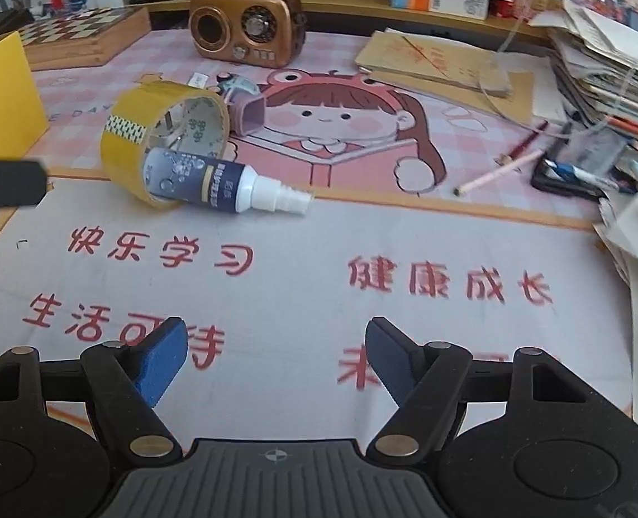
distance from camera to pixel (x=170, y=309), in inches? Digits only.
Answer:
9.1
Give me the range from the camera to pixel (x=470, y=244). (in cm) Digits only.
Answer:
27.4
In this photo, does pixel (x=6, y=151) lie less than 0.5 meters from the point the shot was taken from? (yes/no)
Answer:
Yes
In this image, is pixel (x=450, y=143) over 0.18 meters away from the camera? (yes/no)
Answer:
Yes
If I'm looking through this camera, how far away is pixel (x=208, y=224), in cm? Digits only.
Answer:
27.8
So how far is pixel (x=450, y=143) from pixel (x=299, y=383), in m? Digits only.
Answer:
0.255
